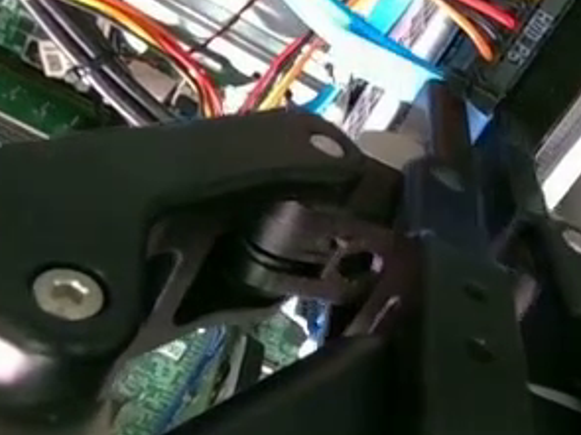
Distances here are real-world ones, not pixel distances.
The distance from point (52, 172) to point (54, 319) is 2 cm.
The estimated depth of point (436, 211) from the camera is 11 cm.
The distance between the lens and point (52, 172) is 9 cm.
